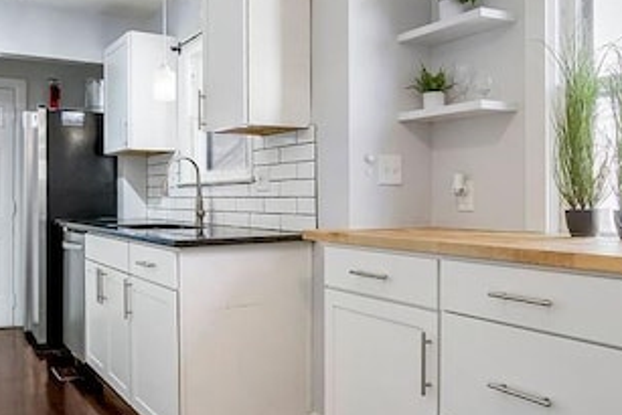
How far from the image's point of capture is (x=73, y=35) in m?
4.53

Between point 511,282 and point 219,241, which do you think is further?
point 219,241

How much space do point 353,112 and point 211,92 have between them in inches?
31.3

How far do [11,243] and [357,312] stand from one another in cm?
399

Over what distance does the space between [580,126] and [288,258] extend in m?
1.28

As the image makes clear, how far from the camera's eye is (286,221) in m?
3.07

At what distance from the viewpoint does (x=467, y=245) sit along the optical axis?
5.84ft

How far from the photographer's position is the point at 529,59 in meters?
2.45

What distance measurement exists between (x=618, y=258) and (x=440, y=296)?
1.94ft

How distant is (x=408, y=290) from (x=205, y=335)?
93 centimetres

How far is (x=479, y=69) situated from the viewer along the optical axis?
105 inches

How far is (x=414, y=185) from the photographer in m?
2.85

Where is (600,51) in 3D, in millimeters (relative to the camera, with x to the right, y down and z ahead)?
(1043, -565, 2286)

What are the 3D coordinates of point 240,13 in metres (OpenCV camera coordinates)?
(-0.32, -0.87, 2.78)

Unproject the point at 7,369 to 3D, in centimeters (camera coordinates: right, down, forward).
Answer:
(-190, 101, 391)

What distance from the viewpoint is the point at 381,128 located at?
2.76m

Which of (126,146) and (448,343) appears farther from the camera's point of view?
(126,146)

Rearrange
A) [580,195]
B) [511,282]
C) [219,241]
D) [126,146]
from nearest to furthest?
[511,282] → [580,195] → [219,241] → [126,146]

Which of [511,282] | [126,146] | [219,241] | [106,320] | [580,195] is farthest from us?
[126,146]

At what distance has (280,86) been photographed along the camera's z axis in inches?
112

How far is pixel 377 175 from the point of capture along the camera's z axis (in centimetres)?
274

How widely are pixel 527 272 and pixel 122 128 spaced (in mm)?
3273

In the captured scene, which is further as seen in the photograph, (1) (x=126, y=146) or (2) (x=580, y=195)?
(1) (x=126, y=146)
